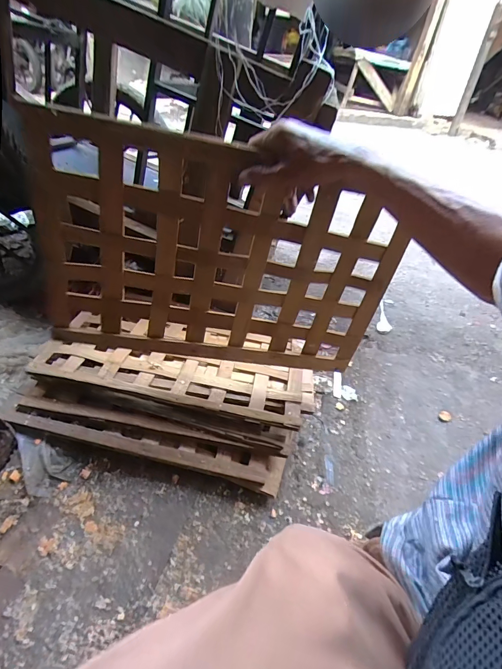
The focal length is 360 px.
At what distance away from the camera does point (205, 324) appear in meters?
0.628

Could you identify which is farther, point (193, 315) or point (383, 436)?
point (383, 436)

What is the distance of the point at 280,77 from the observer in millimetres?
725

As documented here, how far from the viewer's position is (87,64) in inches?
45.55

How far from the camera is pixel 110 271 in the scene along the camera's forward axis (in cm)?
55.5

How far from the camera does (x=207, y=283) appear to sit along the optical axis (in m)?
0.582

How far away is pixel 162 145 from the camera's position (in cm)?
44.8

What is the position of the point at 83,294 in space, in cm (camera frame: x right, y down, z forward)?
(-26.6, -6.4, 57.2)

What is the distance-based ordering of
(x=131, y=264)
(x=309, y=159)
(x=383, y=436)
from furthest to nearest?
(x=383, y=436)
(x=131, y=264)
(x=309, y=159)

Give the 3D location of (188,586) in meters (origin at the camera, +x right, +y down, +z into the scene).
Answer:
(-0.099, 0.399, 0.568)

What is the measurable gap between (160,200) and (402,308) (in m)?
0.997

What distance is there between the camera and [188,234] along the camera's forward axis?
52.9cm

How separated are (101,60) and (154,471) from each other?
4.103ft

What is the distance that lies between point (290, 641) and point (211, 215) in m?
0.470

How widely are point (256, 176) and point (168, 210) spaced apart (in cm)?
13.4

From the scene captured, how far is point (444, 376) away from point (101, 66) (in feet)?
4.669

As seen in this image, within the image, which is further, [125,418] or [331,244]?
[125,418]

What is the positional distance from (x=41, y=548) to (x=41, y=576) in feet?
0.134

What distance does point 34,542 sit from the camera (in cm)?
57.5

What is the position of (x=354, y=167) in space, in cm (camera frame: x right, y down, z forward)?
(12.6, -20.4, 43.9)

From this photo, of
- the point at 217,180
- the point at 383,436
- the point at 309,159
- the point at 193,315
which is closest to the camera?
the point at 309,159

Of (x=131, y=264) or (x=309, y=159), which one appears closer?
(x=309, y=159)

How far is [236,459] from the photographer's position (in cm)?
67.7
